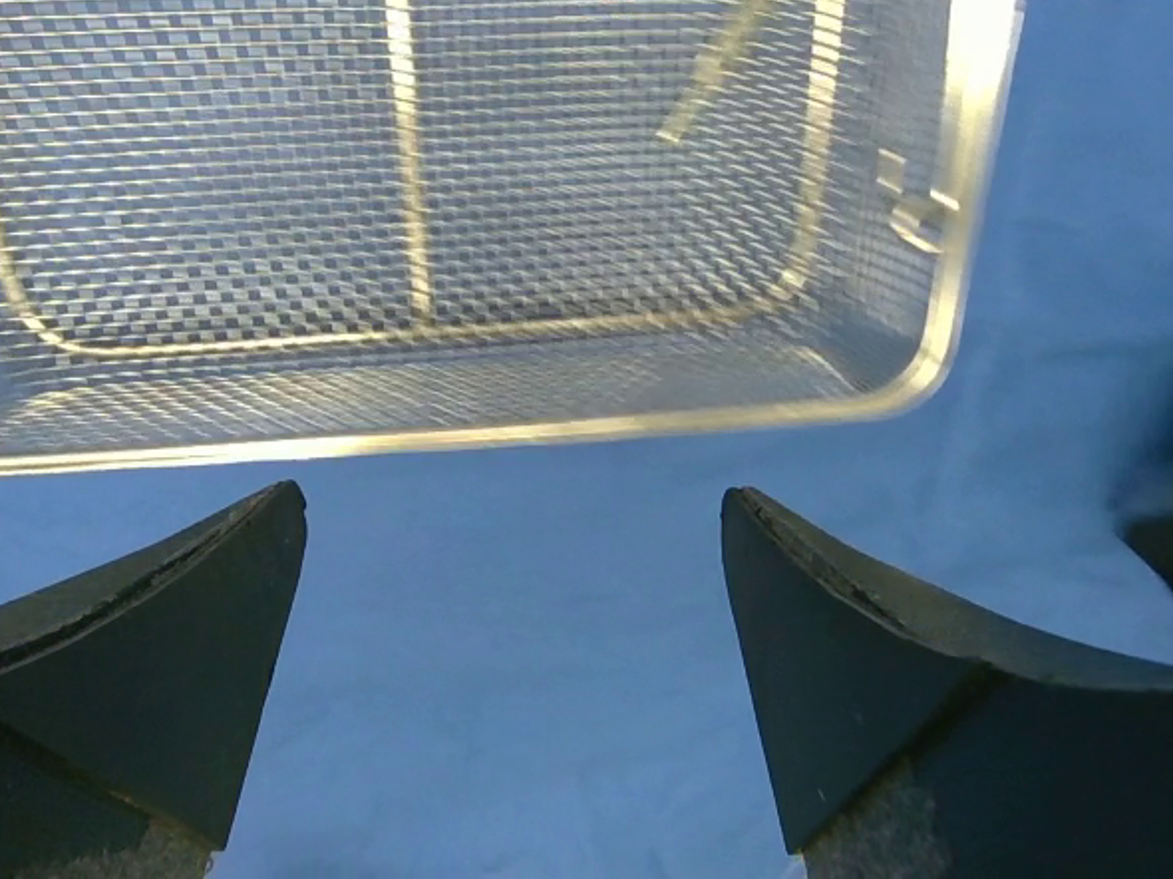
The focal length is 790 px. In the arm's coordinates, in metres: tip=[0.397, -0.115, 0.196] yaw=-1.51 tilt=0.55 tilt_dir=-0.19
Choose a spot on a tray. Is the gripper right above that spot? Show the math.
Tray: pixel (507, 432)
Spot straight below the gripper: (472, 302)
Error right in the image ≈ 0.008 m
Error up in the image ≈ -0.031 m
Image right, in the arm's axes = (cos(yaw), sin(yaw)) = (cos(-1.51), sin(-1.51)) = (0.061, -0.998)
Image up, in the arm's axes = (-sin(yaw), cos(yaw)) = (0.998, 0.061)
Move = error right × image right + error up × image up = 0.008 × (0.061, -0.998) + (-0.031) × (0.998, 0.061) = (-0.030, -0.010) m
Goal = tip + move = (0.397, -0.115) + (-0.030, -0.010) = (0.367, -0.125) m
Distance to move = √((-0.030)² + (-0.010)²) = 0.032 m
Lined up (within 0.02 m)? 0.032 ≥ 0.02, so no
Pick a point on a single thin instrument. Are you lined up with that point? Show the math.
Single thin instrument: pixel (728, 44)
Spot straight below the gripper: (472, 302)
Error right in the image ≈ 0.096 m
Error up in the image ≈ 0.094 m
Image right, in the arm's axes = (cos(yaw), sin(yaw)) = (cos(-1.51), sin(-1.51)) = (0.061, -0.998)
Image up, in the arm's axes = (-sin(yaw), cos(yaw)) = (0.998, 0.061)
Move = error right × image right + error up × image up = 0.096 × (0.061, -0.998) + 0.094 × (0.998, 0.061) = (0.100, -0.090) m
Goal = tip + move = (0.397, -0.115) + (0.100, -0.090) = (0.497, -0.205) m
Distance to move = √(0.100² + (-0.090)²) = 0.135 m
Lined up (within 0.02 m)? 0.135 ≥ 0.02, so no
